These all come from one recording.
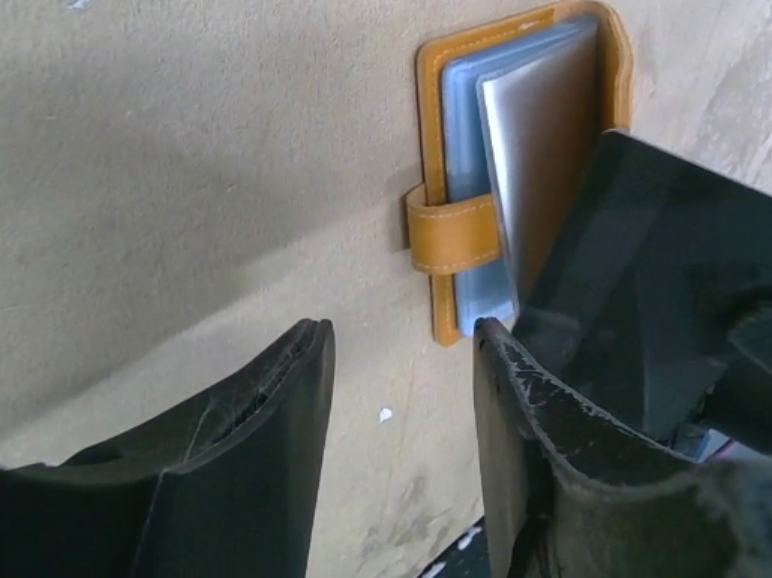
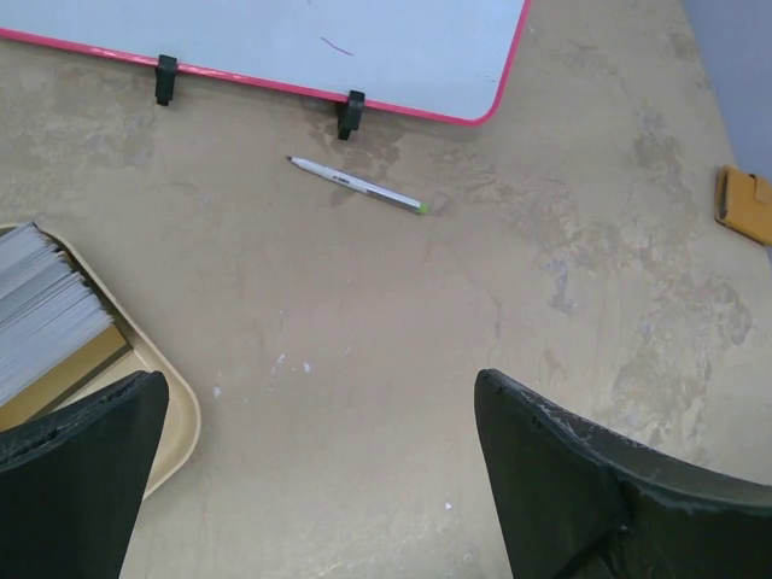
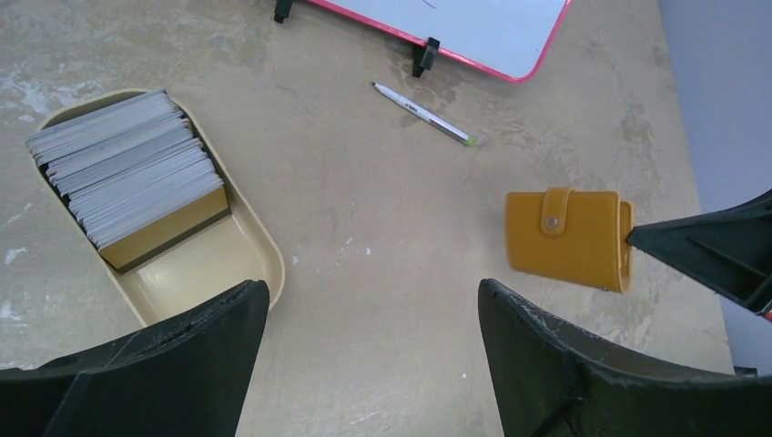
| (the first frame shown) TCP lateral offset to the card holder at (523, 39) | 3.4 cm right |
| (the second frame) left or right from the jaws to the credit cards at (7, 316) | left |
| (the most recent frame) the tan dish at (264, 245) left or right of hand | left |
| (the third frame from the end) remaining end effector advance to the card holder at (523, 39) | 9.0 cm |
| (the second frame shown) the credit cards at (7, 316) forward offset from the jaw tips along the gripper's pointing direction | 10.7 cm |
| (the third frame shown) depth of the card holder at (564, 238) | 32.8 cm |
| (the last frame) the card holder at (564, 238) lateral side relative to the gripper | right |
